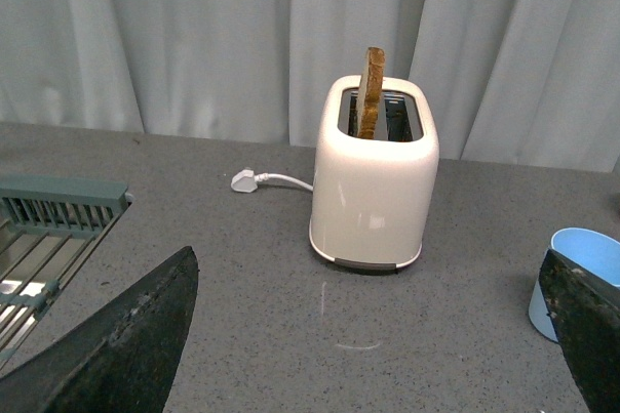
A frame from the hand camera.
the cup seen at [608, 258] observed depth - 41.5 cm
side shift to align with the cup seen at [608, 258] - right by 27.6 cm
